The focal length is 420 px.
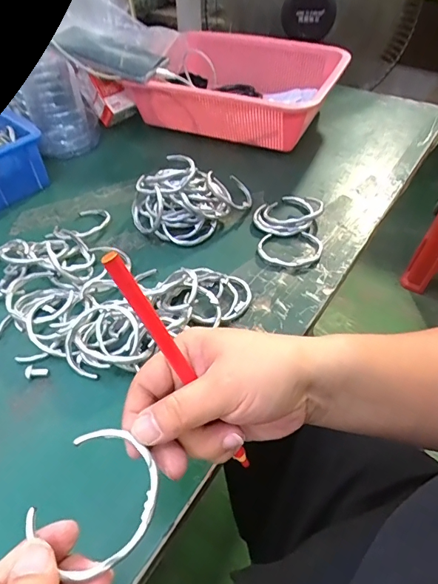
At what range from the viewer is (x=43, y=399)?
34.2cm

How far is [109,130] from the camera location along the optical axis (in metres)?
0.629

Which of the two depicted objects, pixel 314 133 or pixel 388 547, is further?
pixel 314 133

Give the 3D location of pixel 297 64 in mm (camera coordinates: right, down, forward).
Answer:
(118, -344, 640)

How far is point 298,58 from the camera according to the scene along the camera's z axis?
0.632 metres

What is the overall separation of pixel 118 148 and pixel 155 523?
1.634 feet

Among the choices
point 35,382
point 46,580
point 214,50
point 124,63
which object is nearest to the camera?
point 46,580

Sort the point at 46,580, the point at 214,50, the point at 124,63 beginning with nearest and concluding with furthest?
the point at 46,580 < the point at 124,63 < the point at 214,50

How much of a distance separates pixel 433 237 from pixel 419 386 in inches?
45.60

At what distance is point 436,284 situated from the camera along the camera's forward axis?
1.408m

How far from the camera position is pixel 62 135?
0.608m

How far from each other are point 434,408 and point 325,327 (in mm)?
1011

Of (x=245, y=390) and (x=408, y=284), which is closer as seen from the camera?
(x=245, y=390)

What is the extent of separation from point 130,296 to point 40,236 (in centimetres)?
32.5

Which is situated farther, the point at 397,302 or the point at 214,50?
the point at 397,302

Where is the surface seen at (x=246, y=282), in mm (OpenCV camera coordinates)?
(27, -10, 419)

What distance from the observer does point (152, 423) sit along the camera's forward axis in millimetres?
220

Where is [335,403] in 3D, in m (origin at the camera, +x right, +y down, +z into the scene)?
(0.068, 0.065, 0.248)

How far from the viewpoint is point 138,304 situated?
21.1 centimetres

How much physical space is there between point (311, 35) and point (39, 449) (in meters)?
0.749

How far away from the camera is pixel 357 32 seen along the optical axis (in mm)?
803

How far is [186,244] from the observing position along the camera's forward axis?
0.460 meters

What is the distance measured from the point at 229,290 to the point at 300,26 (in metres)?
0.567
